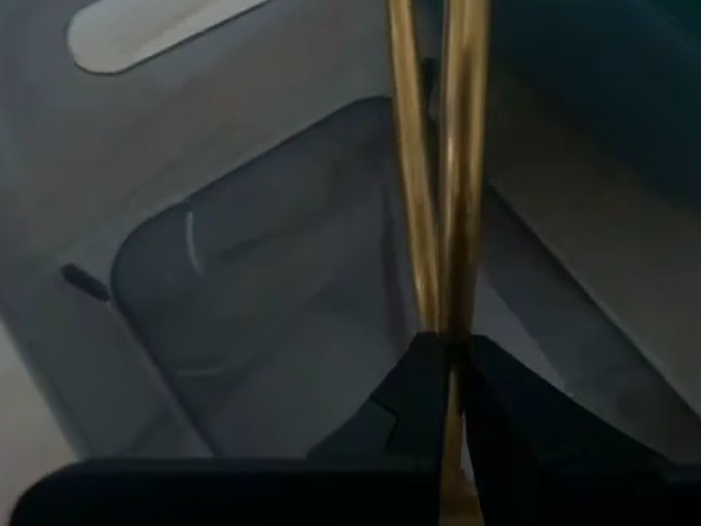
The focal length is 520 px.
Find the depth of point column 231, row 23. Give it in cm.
about 20.4 cm
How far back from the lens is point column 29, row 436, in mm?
about 146 mm
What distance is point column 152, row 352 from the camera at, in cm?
about 15.7 cm
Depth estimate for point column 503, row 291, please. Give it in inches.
about 6.4 in
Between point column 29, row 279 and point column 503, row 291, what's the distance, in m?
about 0.143 m
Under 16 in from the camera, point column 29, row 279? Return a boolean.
true
